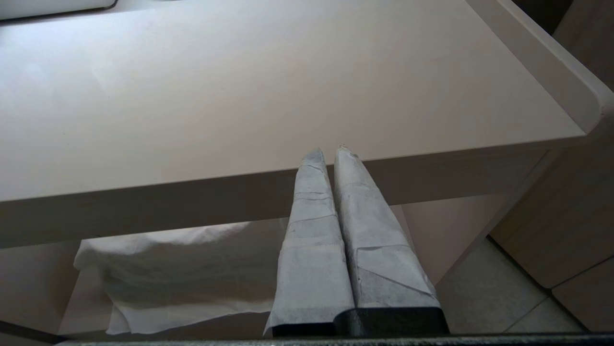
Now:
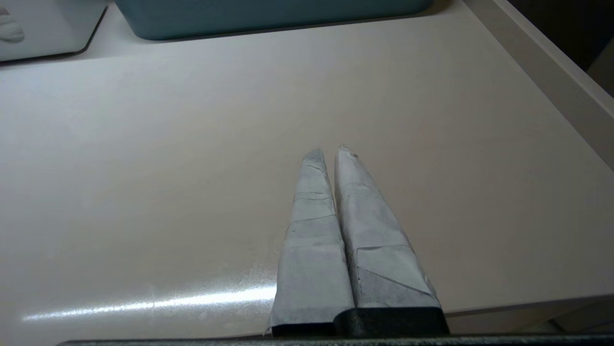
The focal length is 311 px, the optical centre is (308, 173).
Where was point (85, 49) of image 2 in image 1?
[114, 5]
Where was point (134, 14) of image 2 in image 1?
out of view
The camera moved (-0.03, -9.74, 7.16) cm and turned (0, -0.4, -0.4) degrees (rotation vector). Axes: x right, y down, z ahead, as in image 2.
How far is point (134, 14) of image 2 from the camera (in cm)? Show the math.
Match in image 1: out of view, so can't triangulate
Estimated depth ≈ 35.5 cm
